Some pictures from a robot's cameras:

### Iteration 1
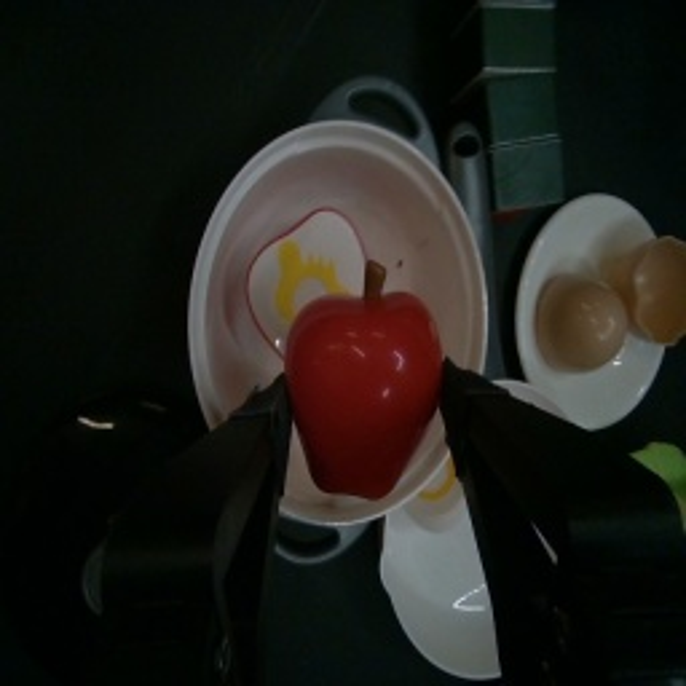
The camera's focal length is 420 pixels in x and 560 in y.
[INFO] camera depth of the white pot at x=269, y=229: 0.181 m.
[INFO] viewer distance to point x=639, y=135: 0.253 m.

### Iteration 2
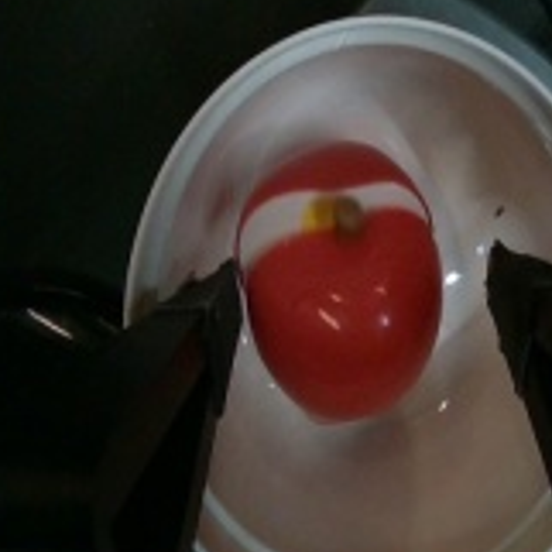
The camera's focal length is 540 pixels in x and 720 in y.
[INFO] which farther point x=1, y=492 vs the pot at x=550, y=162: The pot at x=550, y=162.
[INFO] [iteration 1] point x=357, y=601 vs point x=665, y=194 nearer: Point x=357, y=601.
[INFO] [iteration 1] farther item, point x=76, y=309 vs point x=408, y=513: Point x=408, y=513.
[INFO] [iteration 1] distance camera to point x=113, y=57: 0.193 m.
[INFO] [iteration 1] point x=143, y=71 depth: 0.195 m.
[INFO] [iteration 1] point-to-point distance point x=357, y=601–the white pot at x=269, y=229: 0.150 m.
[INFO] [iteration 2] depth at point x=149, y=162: 0.169 m.
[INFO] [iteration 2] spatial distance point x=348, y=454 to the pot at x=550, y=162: 0.087 m.
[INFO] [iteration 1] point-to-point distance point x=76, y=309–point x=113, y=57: 0.089 m.
